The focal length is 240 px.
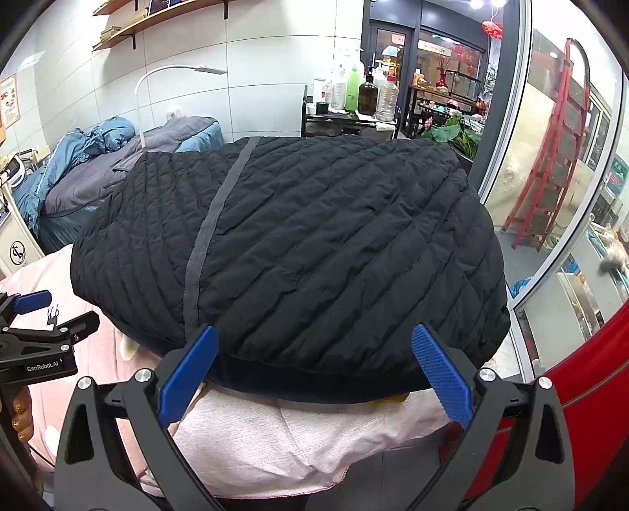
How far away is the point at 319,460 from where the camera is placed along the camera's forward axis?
215mm

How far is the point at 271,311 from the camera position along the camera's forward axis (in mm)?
165

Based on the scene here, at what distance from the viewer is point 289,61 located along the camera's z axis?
998 mm

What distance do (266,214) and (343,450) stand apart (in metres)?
0.287

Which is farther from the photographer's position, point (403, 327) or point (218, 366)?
point (218, 366)

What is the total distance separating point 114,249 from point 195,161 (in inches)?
6.21

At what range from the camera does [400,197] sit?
20.7 centimetres

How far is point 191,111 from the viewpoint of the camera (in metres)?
1.192

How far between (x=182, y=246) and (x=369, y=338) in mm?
170

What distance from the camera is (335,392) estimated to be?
206mm

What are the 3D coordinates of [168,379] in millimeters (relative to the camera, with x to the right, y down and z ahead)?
(-51, 44, 66)

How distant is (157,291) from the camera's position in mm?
182

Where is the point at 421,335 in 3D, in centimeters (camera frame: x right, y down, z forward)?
(5.3, 4.0, 10.5)

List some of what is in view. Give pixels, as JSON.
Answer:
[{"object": "red ladder", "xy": [558, 157]}]

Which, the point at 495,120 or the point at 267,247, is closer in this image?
the point at 267,247

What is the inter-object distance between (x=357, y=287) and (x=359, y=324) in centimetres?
2.5

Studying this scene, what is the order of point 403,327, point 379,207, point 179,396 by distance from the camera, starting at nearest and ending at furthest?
point 179,396, point 403,327, point 379,207

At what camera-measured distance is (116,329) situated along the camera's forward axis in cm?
33.7
